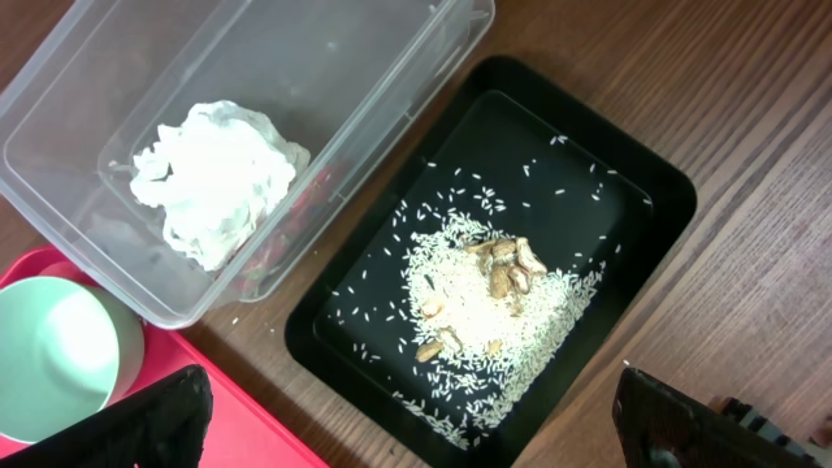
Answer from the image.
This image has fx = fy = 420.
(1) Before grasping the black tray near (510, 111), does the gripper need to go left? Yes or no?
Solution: No
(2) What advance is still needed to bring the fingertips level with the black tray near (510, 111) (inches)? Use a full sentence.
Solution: In the pointing direction, the distance still to close between the jaws and the black tray near (510, 111) is 10.9in.
